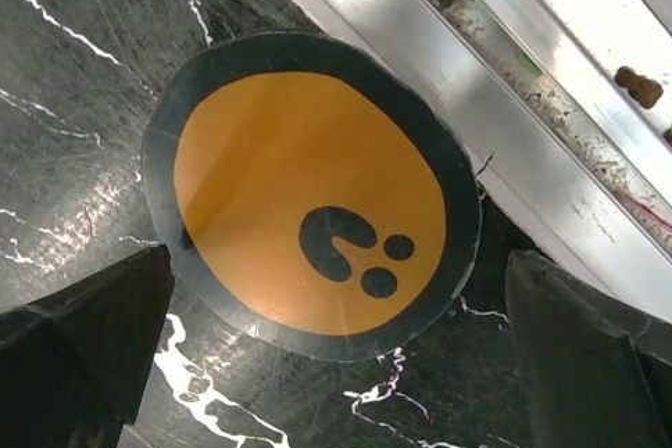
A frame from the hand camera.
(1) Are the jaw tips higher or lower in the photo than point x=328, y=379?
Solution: Higher.
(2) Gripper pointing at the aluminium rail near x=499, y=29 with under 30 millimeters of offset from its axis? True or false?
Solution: False.
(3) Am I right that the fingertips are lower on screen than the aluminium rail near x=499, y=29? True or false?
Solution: True.
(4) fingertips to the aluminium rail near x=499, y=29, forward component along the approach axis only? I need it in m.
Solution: 0.044 meters.
